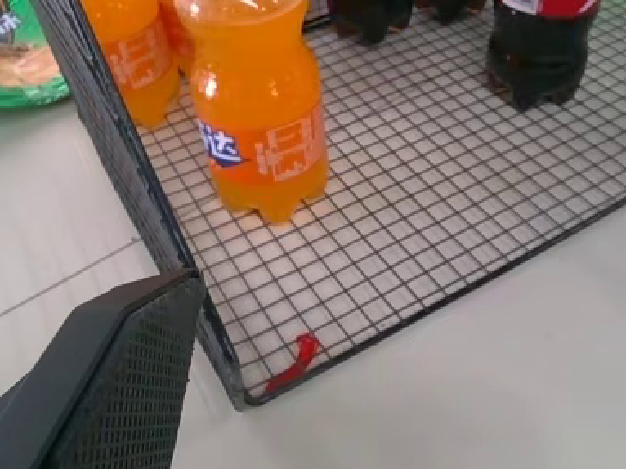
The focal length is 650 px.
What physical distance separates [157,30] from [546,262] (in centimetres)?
24.8

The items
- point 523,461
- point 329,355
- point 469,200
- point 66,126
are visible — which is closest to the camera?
point 523,461

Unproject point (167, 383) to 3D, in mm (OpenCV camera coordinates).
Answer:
(-20, 21, 90)

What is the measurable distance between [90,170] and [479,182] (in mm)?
224

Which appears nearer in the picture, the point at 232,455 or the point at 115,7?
the point at 232,455

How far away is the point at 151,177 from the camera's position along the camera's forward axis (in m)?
0.194

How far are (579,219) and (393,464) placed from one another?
6.32 inches

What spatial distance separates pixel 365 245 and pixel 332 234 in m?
0.019

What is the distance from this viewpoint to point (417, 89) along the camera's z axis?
0.405 metres

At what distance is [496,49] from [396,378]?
0.682ft

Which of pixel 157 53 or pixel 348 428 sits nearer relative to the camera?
pixel 348 428

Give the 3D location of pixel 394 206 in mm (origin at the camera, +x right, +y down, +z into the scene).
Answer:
(44, -15, 339)

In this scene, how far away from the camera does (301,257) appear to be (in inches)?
12.70

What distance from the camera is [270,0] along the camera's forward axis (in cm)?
26.1

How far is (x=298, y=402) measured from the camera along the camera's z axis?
0.877 feet

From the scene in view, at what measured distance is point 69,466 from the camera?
6.4cm

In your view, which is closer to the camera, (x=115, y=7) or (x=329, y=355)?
(x=329, y=355)

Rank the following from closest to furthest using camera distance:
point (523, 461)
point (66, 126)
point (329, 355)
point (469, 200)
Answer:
point (523, 461) → point (329, 355) → point (469, 200) → point (66, 126)

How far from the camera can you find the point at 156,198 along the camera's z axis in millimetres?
197

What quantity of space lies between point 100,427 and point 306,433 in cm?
19.8

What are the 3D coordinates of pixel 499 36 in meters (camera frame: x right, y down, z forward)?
(0.107, -0.114, 0.358)

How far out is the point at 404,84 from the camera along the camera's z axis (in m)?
0.409

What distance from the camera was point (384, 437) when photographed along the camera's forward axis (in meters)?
0.252
